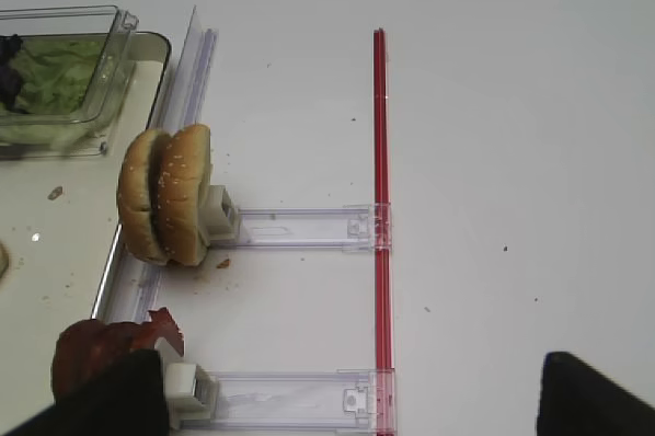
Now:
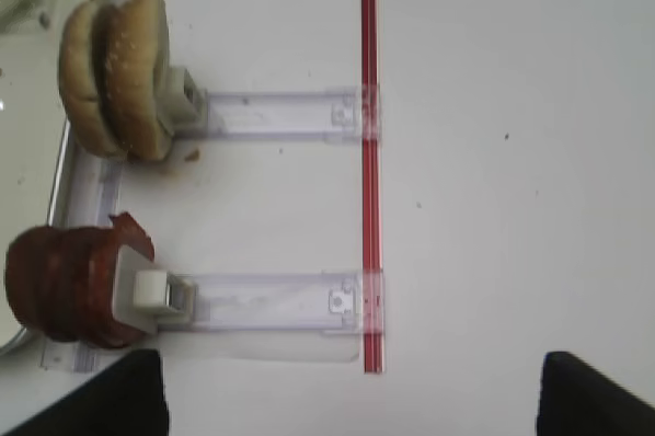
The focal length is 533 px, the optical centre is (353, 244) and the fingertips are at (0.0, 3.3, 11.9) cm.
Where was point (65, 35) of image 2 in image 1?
[127, 156]
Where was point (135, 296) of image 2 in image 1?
[165, 386]
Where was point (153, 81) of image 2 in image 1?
[198, 195]
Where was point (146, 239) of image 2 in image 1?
[178, 334]
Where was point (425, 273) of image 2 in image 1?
[435, 374]
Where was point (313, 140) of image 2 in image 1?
[331, 250]
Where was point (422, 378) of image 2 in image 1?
out of view
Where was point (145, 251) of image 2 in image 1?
[177, 345]
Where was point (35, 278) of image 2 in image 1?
[78, 364]
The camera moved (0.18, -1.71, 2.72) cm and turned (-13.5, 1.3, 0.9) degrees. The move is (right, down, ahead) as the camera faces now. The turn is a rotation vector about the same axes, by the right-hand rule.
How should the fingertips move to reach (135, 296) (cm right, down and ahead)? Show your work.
Match in image 1: (165, 386)
Lens distortion: small
Corrected for the turn = (165, 386) rotated by (13.5, -1.3, -0.9) degrees = (159, 261)
Parallax in y = 261 - 296 = -35 px
Pixels from centre = 261 - 244 = 17 px
Depth = (focal length · move down - pixels from centre · move ahead) / parallax = (533 · (-1.71) - 17 · 2.72) / (-35) = (-911.43 - 46.24) / (-35) = -957.67 / (-35) = 27.4 cm
Right of the camera = (x - centre x) · depth / focal length = (135 - 353) · 27.4 / 533 = -11.2 cm
Down from the camera = (y - centre y) · depth / focal length = (296 - 244) · 27.4 / 533 = 2.7 cm
From the fingertips = (right, down, depth) - fingertips = (-11.2, 2.7, 27.4) - (0.0, 3.3, 11.9) = (-11.2, -0.6, 15.5) cm
Would closing now pinch that exact spot? no
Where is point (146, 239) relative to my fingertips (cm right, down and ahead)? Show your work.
Match in image 1: (178, 334)
Lens distortion: small
Corrected for the turn = (178, 334) rotated by (13.5, -1.3, -0.9) degrees = (167, 211)
Parallax in y = 211 - 239 = -28 px
Pixels from centre = 211 - 244 = -33 px
Depth = (focal length · move down - pixels from centre · move ahead) / parallax = (533 · (-1.71) - (-33) · 2.72) / (-28) = (-911.43 - (-89.76)) / (-28) = -821.67 / (-28) = 29.3 cm
Right of the camera = (x - centre x) · depth / focal length = (146 - 353) · 29.3 / 533 = -11.4 cm
Down from the camera = (y - centre y) · depth / focal length = (239 - 244) · 29.3 / 533 = -0.3 cm
From the fingertips = (right, down, depth) - fingertips = (-11.4, -0.3, 29.3) - (0.0, 3.3, 11.9) = (-11.4, -3.6, 17.4) cm
Would closing now pinch that exact spot? no
